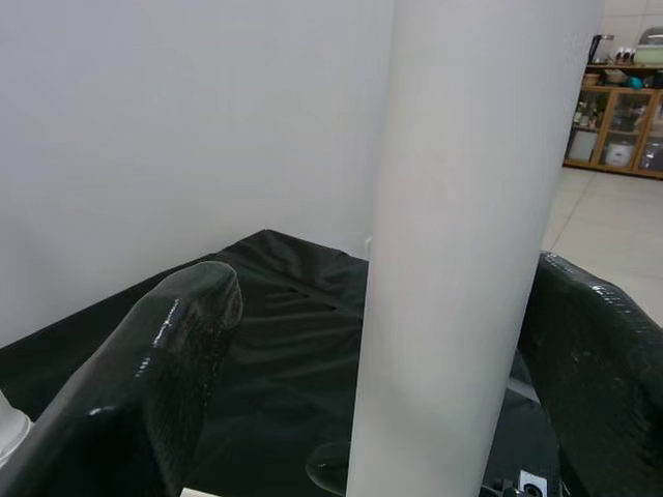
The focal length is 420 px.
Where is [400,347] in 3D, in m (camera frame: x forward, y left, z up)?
(0.079, -0.012, -0.019)

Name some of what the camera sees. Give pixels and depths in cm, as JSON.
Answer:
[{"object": "leg", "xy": [456, 260], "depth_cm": 7.1}]

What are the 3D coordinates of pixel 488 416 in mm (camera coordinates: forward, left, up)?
(84, -31, -34)

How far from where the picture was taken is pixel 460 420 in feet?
0.267

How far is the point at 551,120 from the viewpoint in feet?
0.220

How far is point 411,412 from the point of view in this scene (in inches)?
3.20

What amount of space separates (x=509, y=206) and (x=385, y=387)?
41 mm

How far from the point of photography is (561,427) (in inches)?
3.00

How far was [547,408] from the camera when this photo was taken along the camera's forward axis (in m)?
0.081

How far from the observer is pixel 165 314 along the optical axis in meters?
0.067

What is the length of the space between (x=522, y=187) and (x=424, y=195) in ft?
0.052

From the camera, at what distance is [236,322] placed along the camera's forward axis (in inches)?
3.75

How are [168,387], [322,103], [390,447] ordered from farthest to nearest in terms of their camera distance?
[322,103], [390,447], [168,387]

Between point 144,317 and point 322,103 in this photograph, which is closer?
point 144,317

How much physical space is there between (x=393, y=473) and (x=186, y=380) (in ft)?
0.159

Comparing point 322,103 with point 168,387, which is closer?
point 168,387

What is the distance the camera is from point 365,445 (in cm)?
8.9
